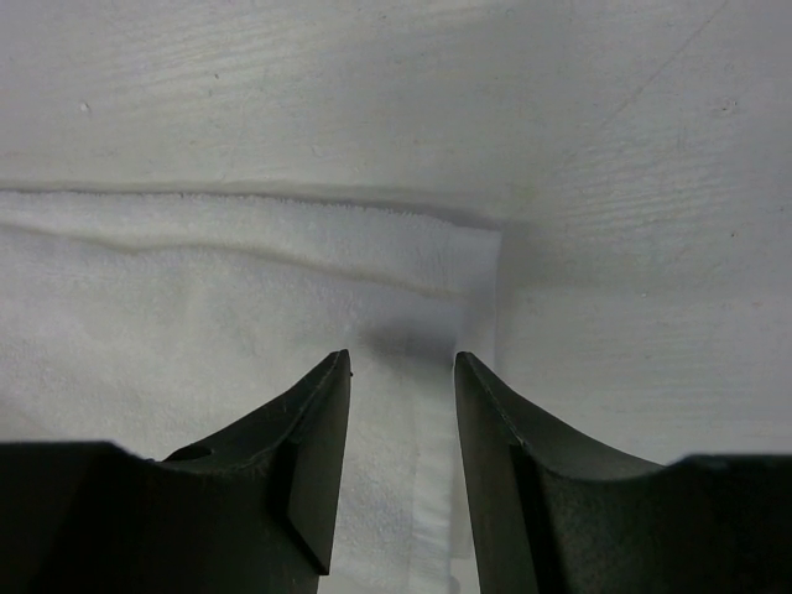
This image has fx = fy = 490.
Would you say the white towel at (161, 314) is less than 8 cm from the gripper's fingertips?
no
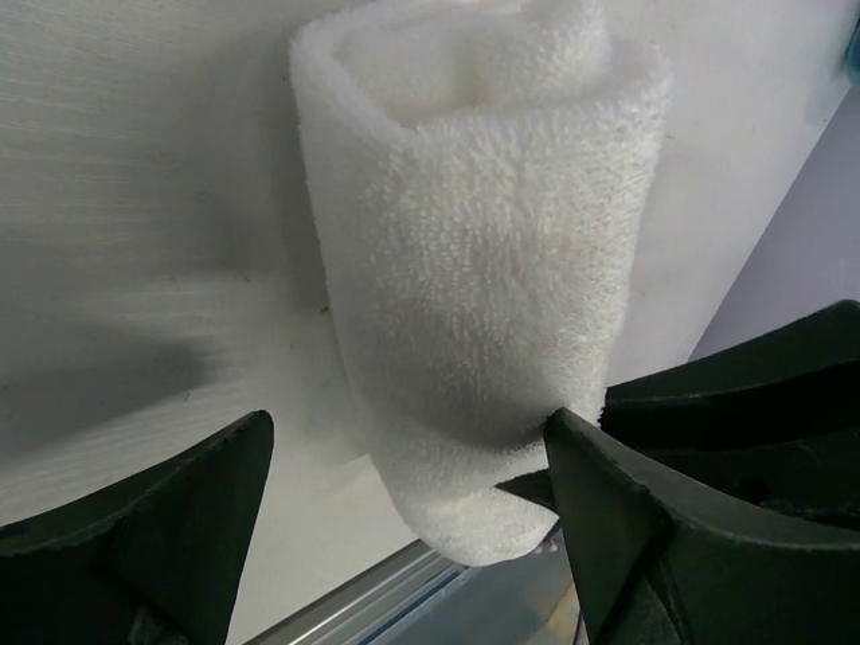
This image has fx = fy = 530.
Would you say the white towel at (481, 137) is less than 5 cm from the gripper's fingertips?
no
